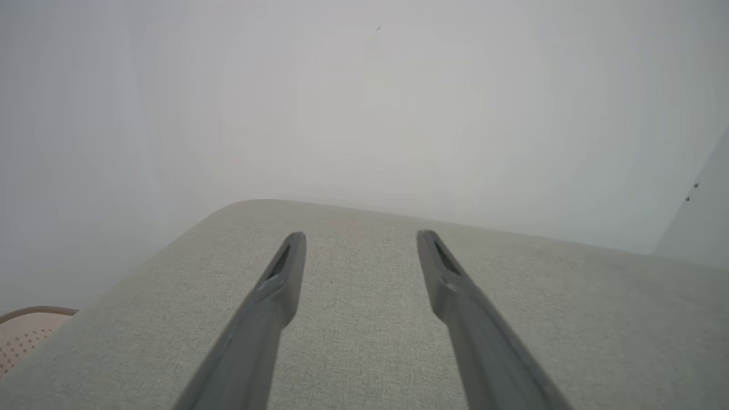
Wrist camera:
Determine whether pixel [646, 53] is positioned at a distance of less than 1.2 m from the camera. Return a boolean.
true
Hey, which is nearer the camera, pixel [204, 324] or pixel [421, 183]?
The nearer one is pixel [204, 324].
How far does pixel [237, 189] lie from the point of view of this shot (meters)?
Its depth is about 0.715 m.
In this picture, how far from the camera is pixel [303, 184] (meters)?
It's roughly 0.695 m from the lens.
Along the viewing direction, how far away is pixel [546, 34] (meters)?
Somewhere near 0.530 m.
